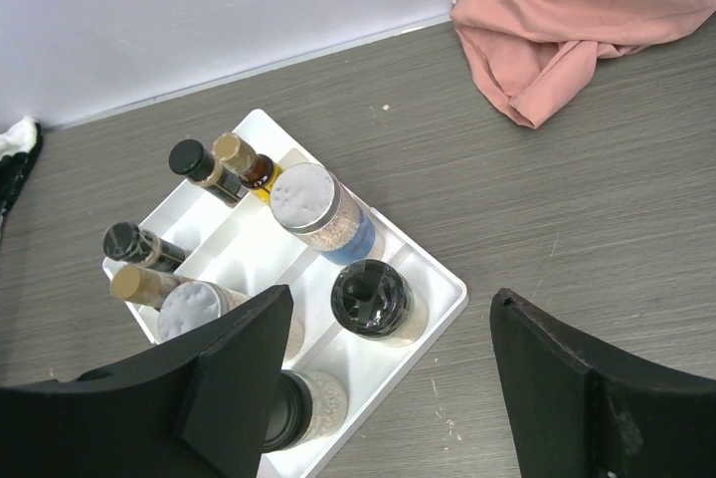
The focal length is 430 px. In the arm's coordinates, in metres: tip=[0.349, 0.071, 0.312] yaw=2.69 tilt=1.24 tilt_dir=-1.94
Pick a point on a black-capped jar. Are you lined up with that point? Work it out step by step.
Black-capped jar: pixel (132, 246)
Spot straight below the gripper: (466, 366)
Gap right in the picture ≈ -0.313 m
Gap up in the picture ≈ 0.114 m
Picture right, in the arm's axes = (cos(yaw), sin(yaw)) = (cos(2.69), sin(2.69)) = (-0.900, 0.436)
Picture up, in the arm's axes = (-sin(yaw), cos(yaw)) = (-0.436, -0.900)
Move = gap right × picture right + gap up × picture up = -0.313 × (-0.900, 0.436) + 0.114 × (-0.436, -0.900) = (0.232, -0.239) m
New position = tip + move = (0.349, 0.071) + (0.232, -0.239) = (0.581, -0.168) m
Length of the move = √(0.232² + (-0.239)²) = 0.333 m
Lined up (within 0.02 m)? 0.333 ≥ 0.02, so no
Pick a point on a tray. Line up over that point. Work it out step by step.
Tray: pixel (229, 236)
Spot straight below the gripper: (466, 366)
Gap right in the picture ≈ -0.271 m
Gap up in the picture ≈ 0.154 m
Picture right, in the arm's axes = (cos(yaw), sin(yaw)) = (cos(2.69), sin(2.69)) = (-0.900, 0.436)
Picture up, in the arm's axes = (-sin(yaw), cos(yaw)) = (-0.436, -0.900)
Move = gap right × picture right + gap up × picture up = -0.271 × (-0.900, 0.436) + 0.154 × (-0.436, -0.900) = (0.177, -0.257) m
New position = tip + move = (0.349, 0.071) + (0.177, -0.257) = (0.526, -0.186) m
Length of the move = √(0.177² + (-0.257)²) = 0.312 m
Lined up before moving (within 0.02 m)? 0.312 ≥ 0.02, so no
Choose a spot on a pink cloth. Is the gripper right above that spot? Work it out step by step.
Pink cloth: pixel (536, 42)
Spot straight below the gripper: (466, 366)
Gap right in the picture ≈ 0.100 m
Gap up in the picture ≈ 0.328 m
Picture right, in the arm's axes = (cos(yaw), sin(yaw)) = (cos(2.69), sin(2.69)) = (-0.900, 0.436)
Picture up, in the arm's axes = (-sin(yaw), cos(yaw)) = (-0.436, -0.900)
Move = gap right × picture right + gap up × picture up = 0.100 × (-0.900, 0.436) + 0.328 × (-0.436, -0.900) = (-0.233, -0.252) m
New position = tip + move = (0.349, 0.071) + (-0.233, -0.252) = (0.116, -0.181) m
Length of the move = √((-0.233)² + (-0.252)²) = 0.343 m
Lined up (within 0.02 m)? 0.343 ≥ 0.02, so no
